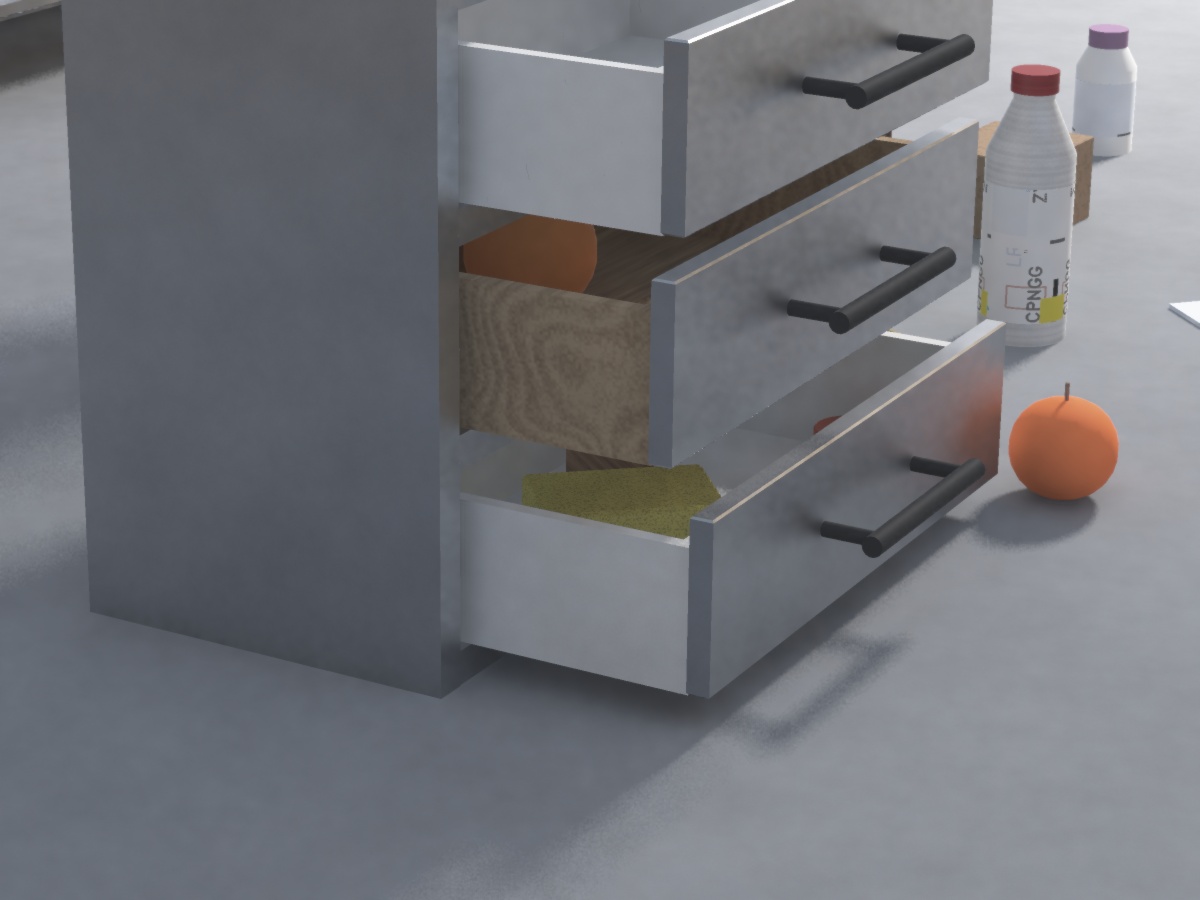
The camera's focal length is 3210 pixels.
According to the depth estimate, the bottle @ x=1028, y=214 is 7 feet from the camera.
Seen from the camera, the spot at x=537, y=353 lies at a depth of 5 feet.
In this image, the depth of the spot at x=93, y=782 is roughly 5 feet.
